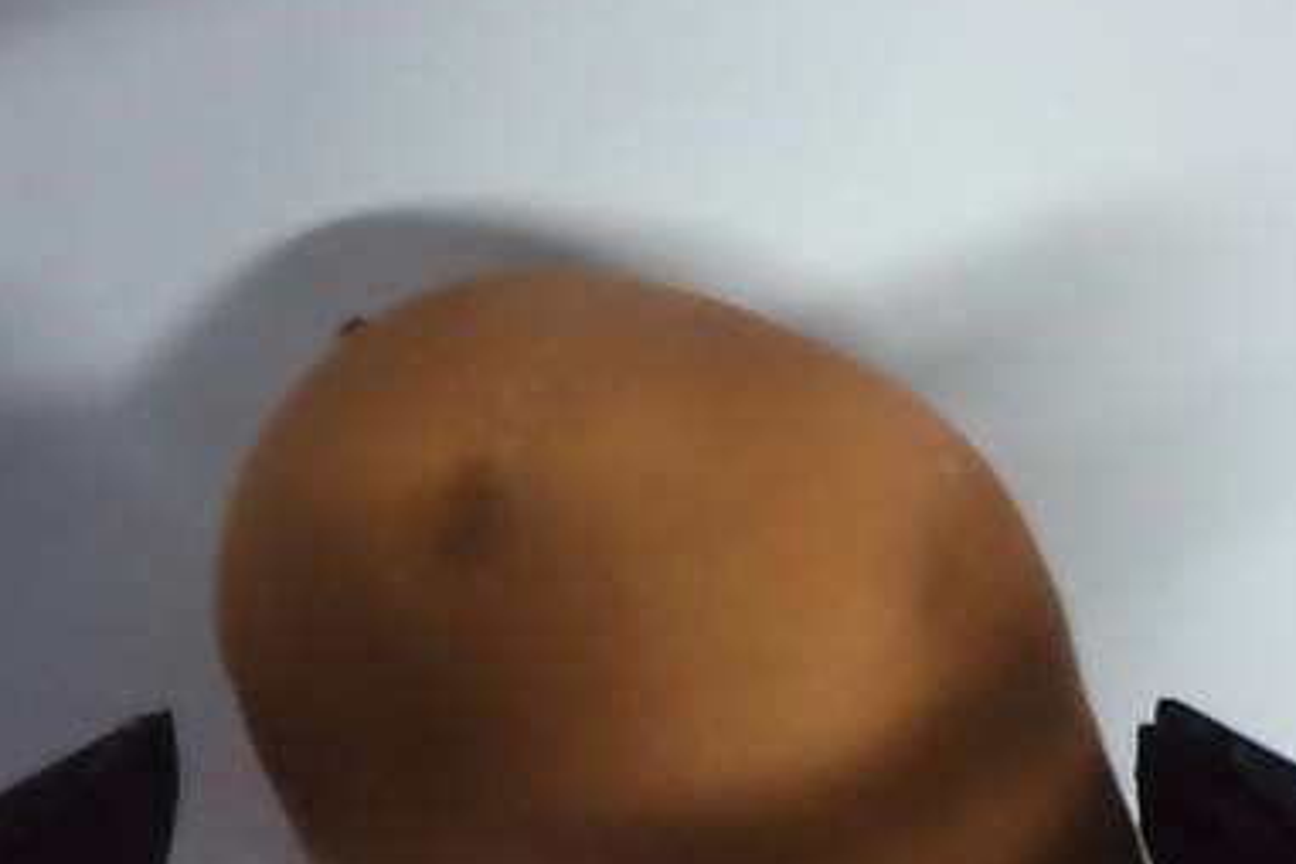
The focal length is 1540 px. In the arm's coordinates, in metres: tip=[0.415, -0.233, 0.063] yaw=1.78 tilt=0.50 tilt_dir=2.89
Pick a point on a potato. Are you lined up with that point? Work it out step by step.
Potato: pixel (675, 773)
Where the gripper would land: (664, 760)
Error right in the image ≈ -0.004 m
Error up in the image ≈ 0.002 m
Image right, in the arm's axes = (cos(yaw), sin(yaw)) = (cos(1.78), sin(1.78)) = (-0.208, 0.978)
Image up, in the arm's axes = (-sin(yaw), cos(yaw)) = (-0.978, -0.208)
Move = error right × image right + error up × image up = -0.004 × (-0.208, 0.978) + 0.002 × (-0.978, -0.208) = (-0.001, -0.004) m
Target = tip + move = (0.415, -0.233) + (-0.001, -0.004) = (0.414, -0.237) m
Length of the move = √((-0.001)² + (-0.004)²) = 0.004 m
Lined up (within 0.02 m)? 0.004 < 0.02, so yes
